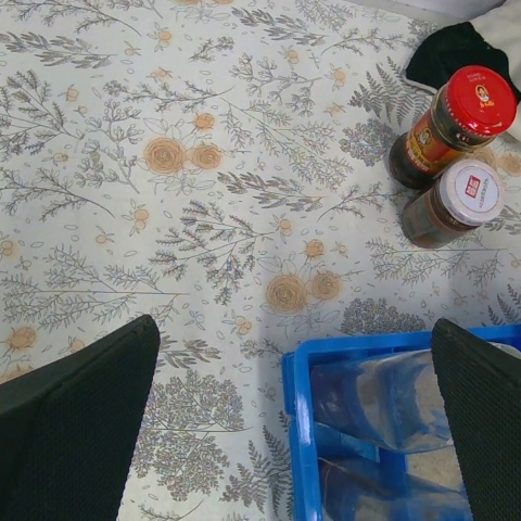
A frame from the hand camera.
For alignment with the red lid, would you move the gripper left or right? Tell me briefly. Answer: It's right for the red lid.
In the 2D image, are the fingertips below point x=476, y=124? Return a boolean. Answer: True.
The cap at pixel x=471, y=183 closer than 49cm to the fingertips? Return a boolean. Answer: True
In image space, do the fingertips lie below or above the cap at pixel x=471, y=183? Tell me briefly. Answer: The fingertips appear below the cap at pixel x=471, y=183 in the shot.
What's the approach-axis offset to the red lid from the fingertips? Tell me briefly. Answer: 28.1cm ahead.
